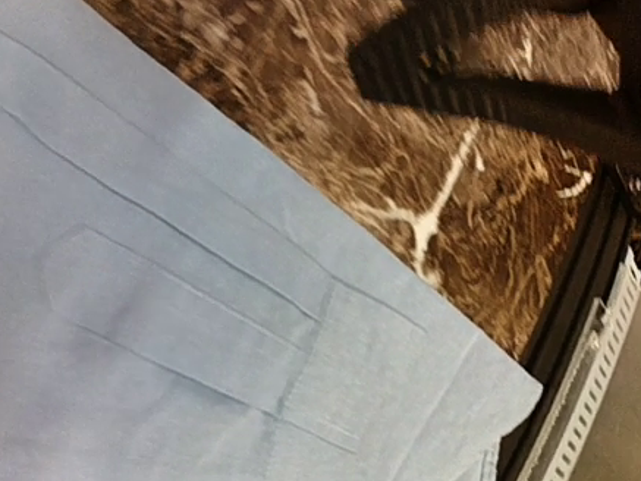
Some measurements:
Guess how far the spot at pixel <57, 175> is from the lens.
~5.8 in
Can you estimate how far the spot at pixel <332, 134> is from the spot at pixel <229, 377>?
~4.3 in
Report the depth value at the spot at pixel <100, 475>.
~5.9 in
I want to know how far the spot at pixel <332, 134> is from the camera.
~8.5 in
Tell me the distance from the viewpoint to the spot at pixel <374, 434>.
~8.5 in
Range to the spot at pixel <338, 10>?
~8.7 in
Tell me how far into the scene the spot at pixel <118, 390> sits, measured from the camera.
~6.1 in
